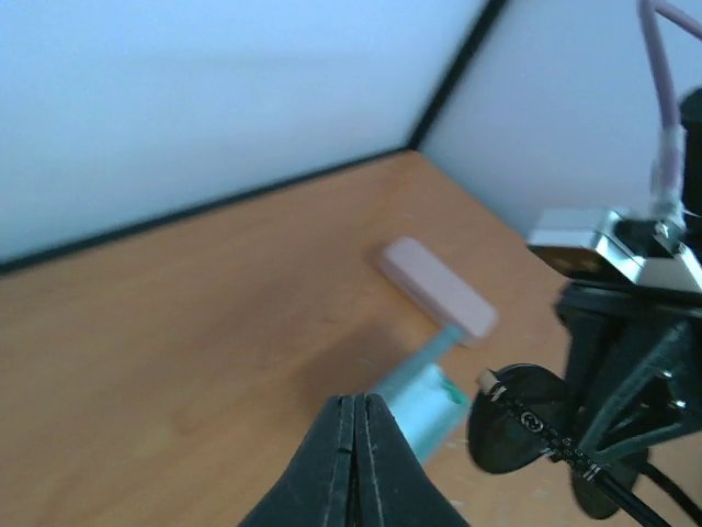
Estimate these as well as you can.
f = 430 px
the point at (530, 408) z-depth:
7.6 inches
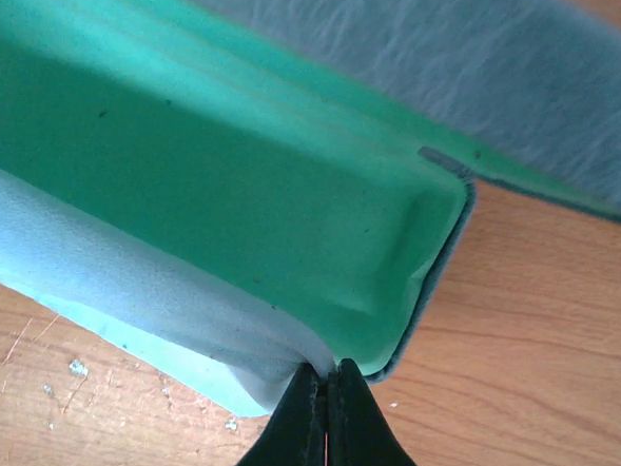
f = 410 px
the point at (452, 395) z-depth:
5.4 inches
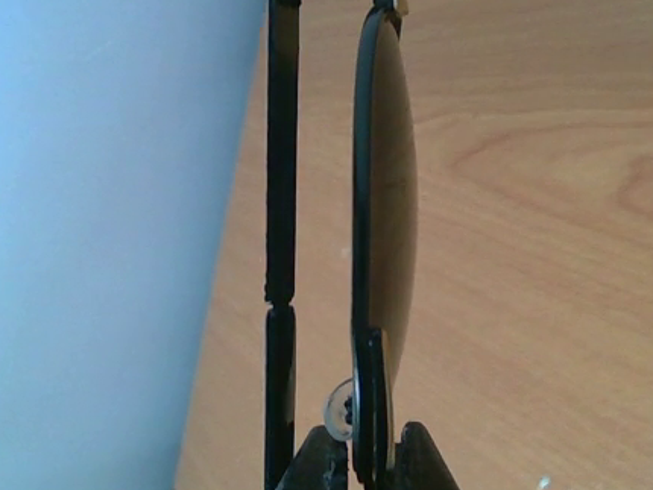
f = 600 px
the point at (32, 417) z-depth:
25.5 inches
